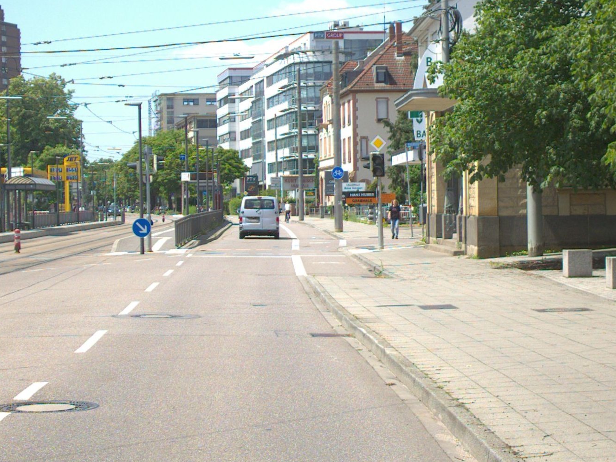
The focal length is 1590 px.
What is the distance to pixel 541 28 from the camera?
33068mm

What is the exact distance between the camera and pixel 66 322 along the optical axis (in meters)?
21.1

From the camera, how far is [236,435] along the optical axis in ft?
35.1

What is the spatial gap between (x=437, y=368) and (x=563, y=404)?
118 inches

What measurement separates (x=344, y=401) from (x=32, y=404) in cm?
245

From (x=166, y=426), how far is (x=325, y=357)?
555 centimetres

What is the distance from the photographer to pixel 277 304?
25517 millimetres

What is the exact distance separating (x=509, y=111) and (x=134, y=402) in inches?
819

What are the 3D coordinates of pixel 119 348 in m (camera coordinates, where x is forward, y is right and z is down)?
(17.29, -2.05, 1.27)

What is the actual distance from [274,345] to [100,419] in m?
6.92

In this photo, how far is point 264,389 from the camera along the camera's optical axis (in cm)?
1335

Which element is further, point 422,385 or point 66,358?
point 66,358

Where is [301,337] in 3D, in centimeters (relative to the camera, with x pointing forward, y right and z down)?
(1923, -8, 128)

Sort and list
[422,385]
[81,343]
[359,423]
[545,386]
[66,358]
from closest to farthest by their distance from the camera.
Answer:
[359,423]
[545,386]
[422,385]
[66,358]
[81,343]

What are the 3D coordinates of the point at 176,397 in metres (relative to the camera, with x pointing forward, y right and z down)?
(12.68, -1.05, 1.32)

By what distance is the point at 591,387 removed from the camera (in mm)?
12303

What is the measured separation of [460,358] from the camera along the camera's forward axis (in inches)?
598

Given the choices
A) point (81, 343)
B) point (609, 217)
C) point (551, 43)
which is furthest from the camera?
point (609, 217)

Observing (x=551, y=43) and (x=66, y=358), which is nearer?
(x=66, y=358)

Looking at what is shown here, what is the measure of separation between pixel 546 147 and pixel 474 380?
20.2 metres

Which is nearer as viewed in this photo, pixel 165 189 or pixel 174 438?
pixel 174 438

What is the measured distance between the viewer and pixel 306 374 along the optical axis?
48.8 ft

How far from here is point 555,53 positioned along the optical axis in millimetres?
31829
